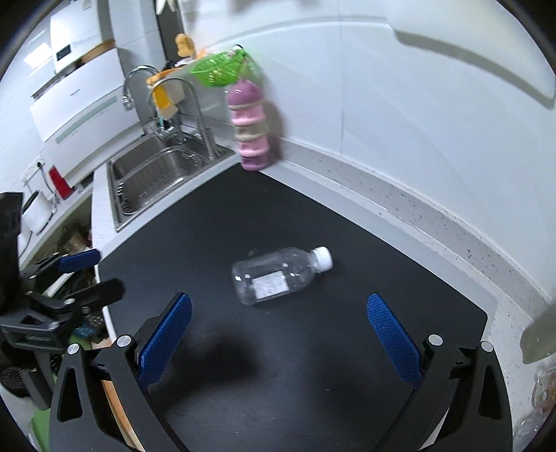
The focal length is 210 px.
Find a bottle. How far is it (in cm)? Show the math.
Pixel: (278, 275)
Edge pixels: (277, 250), (289, 292)
Size in pixels = √((289 - 277)² + (292 - 250)²) = 44 px
Actual size ≈ 6.0 cm
Depth = focal length × actual size / size in pixels = 210 × 6.0 / 44 = 28.6 cm
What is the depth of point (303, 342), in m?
0.24
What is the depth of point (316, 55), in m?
0.27
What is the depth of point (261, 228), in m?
0.38
